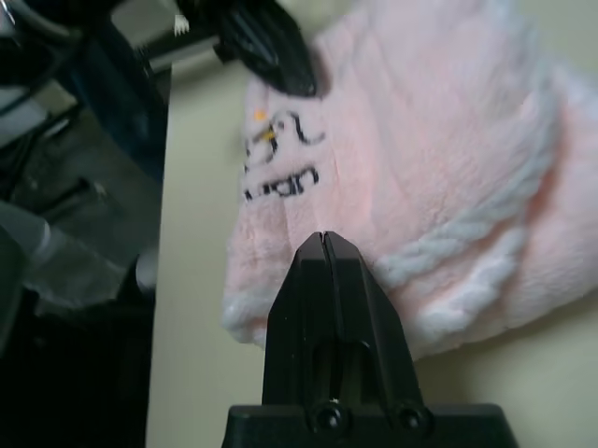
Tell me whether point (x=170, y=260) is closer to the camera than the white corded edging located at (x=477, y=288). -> No
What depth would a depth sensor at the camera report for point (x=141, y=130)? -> 46.2 inches
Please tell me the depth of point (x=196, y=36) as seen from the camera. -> 9.4 inches
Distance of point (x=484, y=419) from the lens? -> 2.4 inches
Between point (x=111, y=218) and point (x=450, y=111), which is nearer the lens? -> Point (x=450, y=111)
